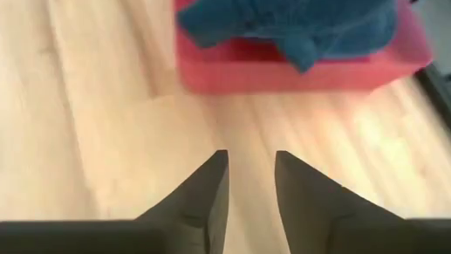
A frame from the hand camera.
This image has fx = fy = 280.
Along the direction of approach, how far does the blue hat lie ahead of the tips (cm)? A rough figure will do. 13 cm.
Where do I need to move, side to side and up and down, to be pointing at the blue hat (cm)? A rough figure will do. 5 cm to the right and 6 cm up.
